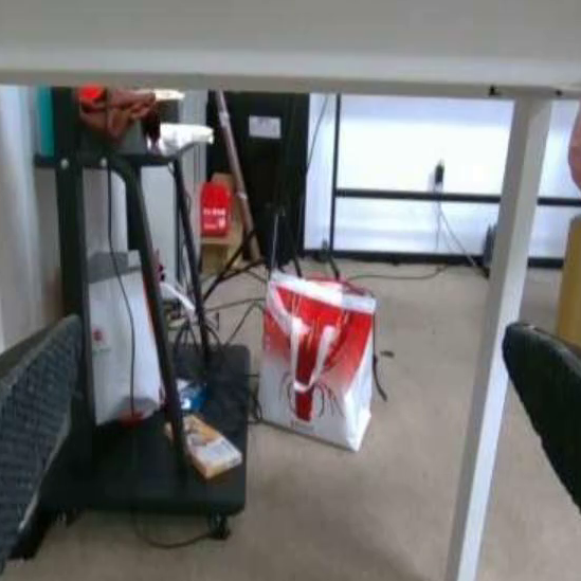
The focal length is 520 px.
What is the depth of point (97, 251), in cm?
114.9
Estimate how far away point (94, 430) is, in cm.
108.5
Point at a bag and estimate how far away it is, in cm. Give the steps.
Position in the image: (316, 376)
Endpoints: (262, 357), (372, 365)
Span in pixels = sqrt((372 - 262)**2 + (365 - 357)**2) = 110 px
Actual span ~ 28.6 cm
Depth = focal length * actual span / span in pixels = 520 * 28.6 / 110 = 135.2 cm
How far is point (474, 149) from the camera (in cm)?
281.7
